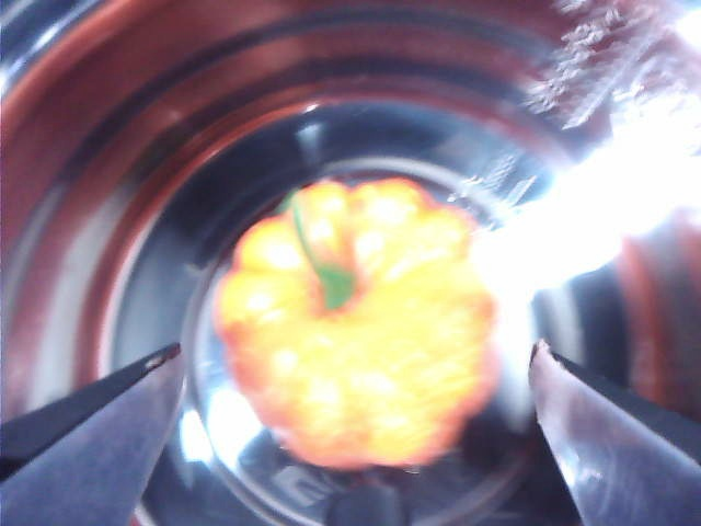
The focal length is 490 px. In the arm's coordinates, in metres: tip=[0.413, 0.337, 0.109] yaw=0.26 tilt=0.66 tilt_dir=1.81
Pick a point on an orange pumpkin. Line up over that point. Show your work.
Orange pumpkin: at (356, 322)
Where the gripper would land: (358, 356)
Error right in the image ≈ -0.001 m
Error up in the image ≈ 0.007 m
Image right, in the arm's axes = (cos(yaw), sin(yaw)) = (cos(0.26), sin(0.26)) = (0.966, 0.257)
Image up, in the arm's axes = (-sin(yaw), cos(yaw)) = (-0.257, 0.966)
Move = error right · image right + error up · image up = -0.001 · (0.966, 0.257) + 0.007 · (-0.257, 0.966) = (-0.003, 0.007) m
Target = tip + move = (0.413, 0.337) + (-0.003, 0.007) = (0.410, 0.344) m
Distance to move = √((-0.003)² + 0.007²) = 0.008 m
Already lined up (within 0.02 m)? 0.008 < 0.02, so yes
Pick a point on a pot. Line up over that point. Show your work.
Pot: at (99, 218)
Where the gripper would land: (358, 356)
Error right in the image ≈ -0.087 m
Error up in the image ≈ 0.046 m
Image right, in the arm's axes = (cos(yaw), sin(yaw)) = (cos(0.26), sin(0.26)) = (0.966, 0.257)
Image up, in the arm's axes = (-sin(yaw), cos(yaw)) = (-0.257, 0.966)
Move = error right · image right + error up · image up = -0.087 · (0.966, 0.257) + 0.046 · (-0.257, 0.966) = (-0.096, 0.022) m
Target = tip + move = (0.413, 0.337) + (-0.096, 0.022) = (0.317, 0.359) m
Distance to move = √((-0.096)² + 0.022²) = 0.098 m
Already lined up (within 0.02 m)? 0.098 ≥ 0.02, so no
